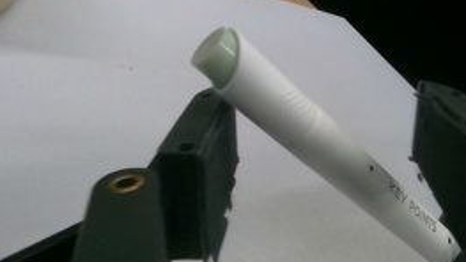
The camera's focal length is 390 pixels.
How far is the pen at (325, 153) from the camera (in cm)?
9.4
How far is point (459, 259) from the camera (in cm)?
12.2
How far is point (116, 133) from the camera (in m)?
0.207
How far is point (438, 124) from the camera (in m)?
0.089
